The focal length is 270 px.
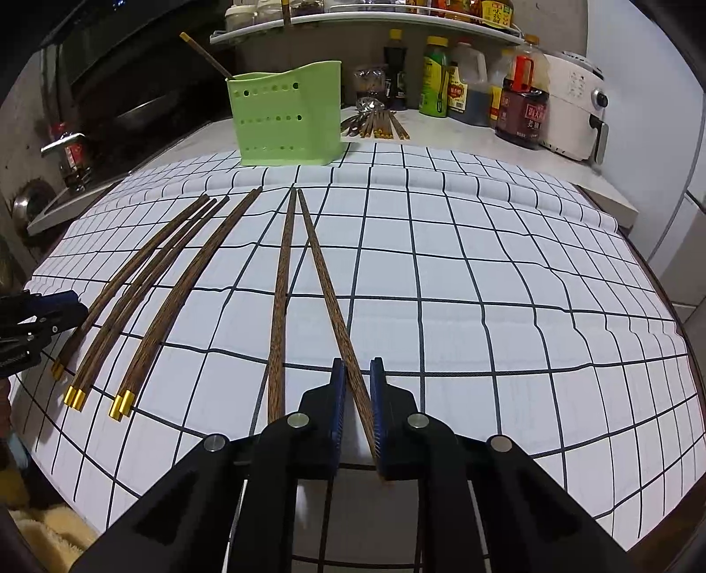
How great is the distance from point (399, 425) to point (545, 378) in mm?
107

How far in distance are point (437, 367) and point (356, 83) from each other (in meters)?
0.739

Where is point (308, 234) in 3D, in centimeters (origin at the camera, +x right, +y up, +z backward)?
(-3.7, 5.2, -20.6)

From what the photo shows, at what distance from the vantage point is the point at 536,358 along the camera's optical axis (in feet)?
0.430

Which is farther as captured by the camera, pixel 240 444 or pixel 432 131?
pixel 432 131

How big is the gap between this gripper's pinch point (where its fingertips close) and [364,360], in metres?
0.009

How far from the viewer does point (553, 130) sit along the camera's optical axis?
437mm

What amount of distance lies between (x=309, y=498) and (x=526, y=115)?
2.267 ft

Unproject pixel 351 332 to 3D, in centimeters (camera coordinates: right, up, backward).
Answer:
(-0.3, -1.7, -14.7)

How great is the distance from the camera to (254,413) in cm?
11.6

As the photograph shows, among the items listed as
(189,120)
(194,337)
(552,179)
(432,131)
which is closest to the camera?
(194,337)

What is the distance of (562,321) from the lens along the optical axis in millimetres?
146

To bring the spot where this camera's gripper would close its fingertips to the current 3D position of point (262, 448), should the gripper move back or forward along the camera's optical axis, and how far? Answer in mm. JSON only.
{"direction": "back", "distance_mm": 69}

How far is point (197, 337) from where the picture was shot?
0.470ft

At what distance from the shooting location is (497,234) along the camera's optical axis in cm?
21.2

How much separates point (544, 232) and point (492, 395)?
0.194 m

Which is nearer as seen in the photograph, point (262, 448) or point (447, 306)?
point (262, 448)

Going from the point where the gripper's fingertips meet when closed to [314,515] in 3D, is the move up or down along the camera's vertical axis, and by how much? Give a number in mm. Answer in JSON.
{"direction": "down", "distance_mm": 53}

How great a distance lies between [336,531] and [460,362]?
10.3 centimetres

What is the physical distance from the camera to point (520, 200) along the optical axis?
9.94 inches

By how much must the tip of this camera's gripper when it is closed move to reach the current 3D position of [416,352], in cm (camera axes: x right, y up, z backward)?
(3.0, 1.0, -0.9)

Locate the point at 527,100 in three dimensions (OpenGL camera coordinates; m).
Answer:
(0.362, 0.428, -0.370)

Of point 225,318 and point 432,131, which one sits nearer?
point 225,318

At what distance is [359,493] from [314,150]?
0.334 meters

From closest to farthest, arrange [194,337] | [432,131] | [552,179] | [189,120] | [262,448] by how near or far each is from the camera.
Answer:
[262,448] → [194,337] → [552,179] → [432,131] → [189,120]

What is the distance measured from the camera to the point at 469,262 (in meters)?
0.186

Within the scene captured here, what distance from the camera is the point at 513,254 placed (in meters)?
0.193
